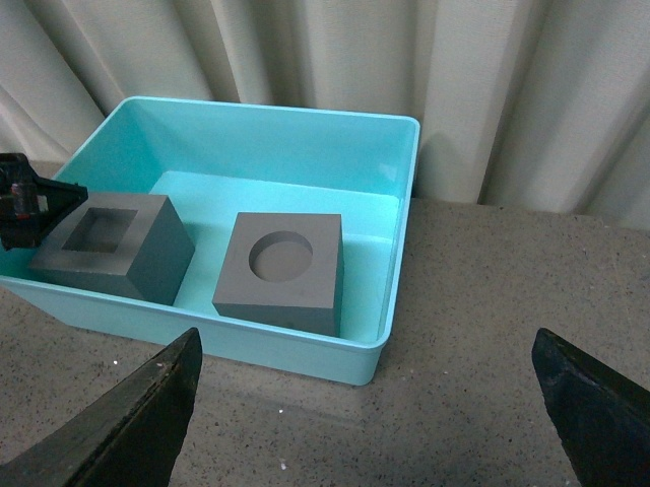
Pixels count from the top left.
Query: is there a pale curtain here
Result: yes
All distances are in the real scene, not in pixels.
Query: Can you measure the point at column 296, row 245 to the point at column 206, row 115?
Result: about 7.9 inches
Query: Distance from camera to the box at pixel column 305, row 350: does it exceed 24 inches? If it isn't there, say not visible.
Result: no
